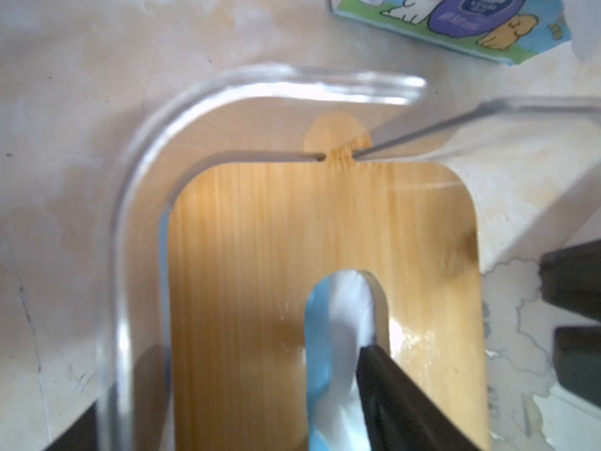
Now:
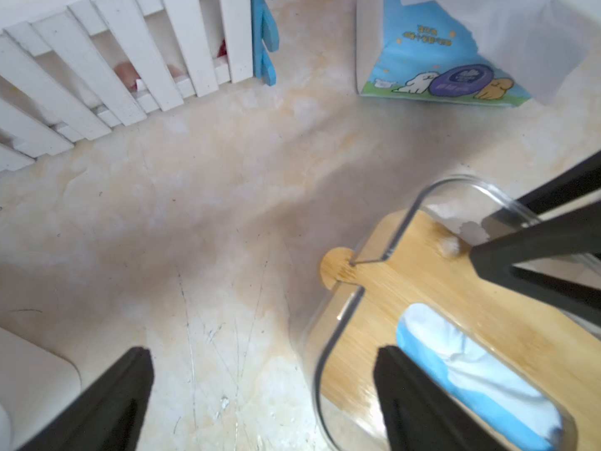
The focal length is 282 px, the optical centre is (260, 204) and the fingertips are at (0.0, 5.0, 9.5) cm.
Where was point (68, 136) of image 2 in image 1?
out of view
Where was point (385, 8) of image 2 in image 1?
out of view
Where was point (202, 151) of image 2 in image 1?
[68, 69]
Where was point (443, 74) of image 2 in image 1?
out of view
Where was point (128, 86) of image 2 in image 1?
out of view
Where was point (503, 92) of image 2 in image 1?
[514, 40]
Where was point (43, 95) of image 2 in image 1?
out of view
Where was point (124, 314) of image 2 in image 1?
out of view
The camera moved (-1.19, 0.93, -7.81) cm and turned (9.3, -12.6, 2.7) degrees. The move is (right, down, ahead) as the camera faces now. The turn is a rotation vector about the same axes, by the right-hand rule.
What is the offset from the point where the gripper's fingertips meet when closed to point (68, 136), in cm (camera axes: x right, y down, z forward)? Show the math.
Same point in image 1: out of view, so can't triangulate
Estimated depth ≈ 21.4 cm
Right of the camera ≈ -14.6 cm
Down from the camera ≈ -4.9 cm
Offset = (right, down, depth) − fingertips = (-14.6, -4.9, 21.4) − (0.0, 5.0, 9.5) = (-14.6, -9.9, 11.9) cm
Between the fingers? no
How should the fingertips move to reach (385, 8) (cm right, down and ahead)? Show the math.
Same point in image 1: out of view, so can't triangulate
Estimated depth ≈ 19.4 cm
Right of the camera ≈ 8.6 cm
Down from the camera ≈ -12.6 cm
Offset = (right, down, depth) − fingertips = (8.6, -12.6, 19.4) − (0.0, 5.0, 9.5) = (8.6, -17.6, 9.9) cm
Between the fingers? no
